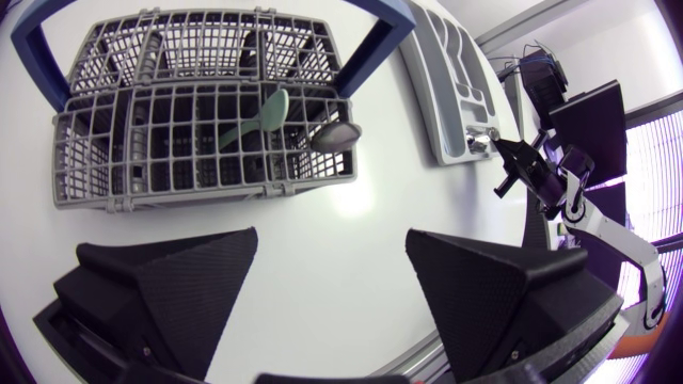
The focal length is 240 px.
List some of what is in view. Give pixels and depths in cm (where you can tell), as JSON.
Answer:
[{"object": "pale green utensil", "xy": [275, 110], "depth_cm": 13.7}, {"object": "blue handle", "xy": [368, 53], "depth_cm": 14.0}, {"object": "metal spoon", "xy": [338, 132], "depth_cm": 15.1}, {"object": "cutlery basket", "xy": [161, 172]}]

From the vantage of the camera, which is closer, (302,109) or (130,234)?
(302,109)

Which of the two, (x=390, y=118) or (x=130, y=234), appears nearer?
(x=130, y=234)

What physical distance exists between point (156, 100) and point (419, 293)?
40.0 cm

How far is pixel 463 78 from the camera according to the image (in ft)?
1.59

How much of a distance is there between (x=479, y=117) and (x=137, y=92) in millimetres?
588

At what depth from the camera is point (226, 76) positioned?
0.457ft

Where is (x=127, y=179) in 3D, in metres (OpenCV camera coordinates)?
(-0.116, 0.003, 0.101)

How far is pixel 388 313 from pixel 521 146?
375 millimetres

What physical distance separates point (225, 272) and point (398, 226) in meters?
0.29

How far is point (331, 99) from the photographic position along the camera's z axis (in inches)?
6.68

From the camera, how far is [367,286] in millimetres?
290

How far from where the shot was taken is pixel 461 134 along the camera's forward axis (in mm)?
394

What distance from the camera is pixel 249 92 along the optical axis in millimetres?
144

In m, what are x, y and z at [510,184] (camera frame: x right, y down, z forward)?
(0.337, 0.019, 0.364)

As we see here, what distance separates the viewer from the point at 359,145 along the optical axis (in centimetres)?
32.3

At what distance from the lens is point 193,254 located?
0.189 ft

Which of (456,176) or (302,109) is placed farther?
(456,176)
